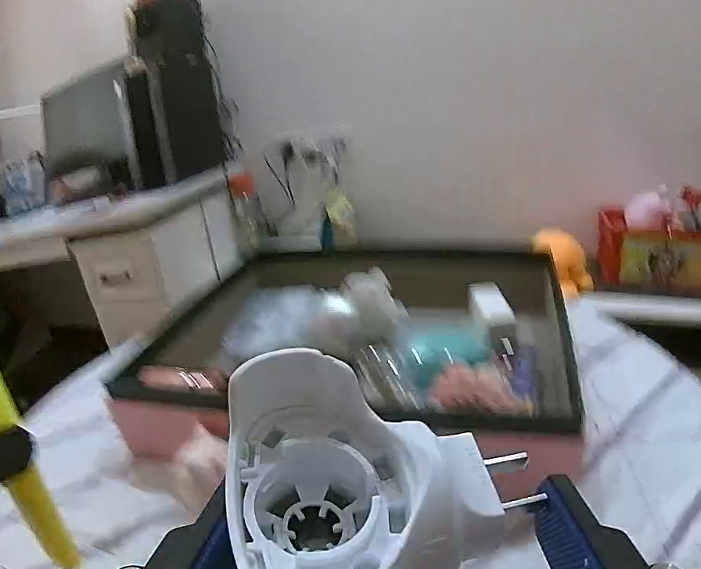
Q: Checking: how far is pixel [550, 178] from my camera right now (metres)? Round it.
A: ~1.3 m
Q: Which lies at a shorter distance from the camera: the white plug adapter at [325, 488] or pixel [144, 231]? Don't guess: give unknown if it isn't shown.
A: The white plug adapter at [325, 488]
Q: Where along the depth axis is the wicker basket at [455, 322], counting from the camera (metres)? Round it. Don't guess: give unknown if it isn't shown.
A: unknown
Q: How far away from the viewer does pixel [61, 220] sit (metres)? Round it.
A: ~1.3 m
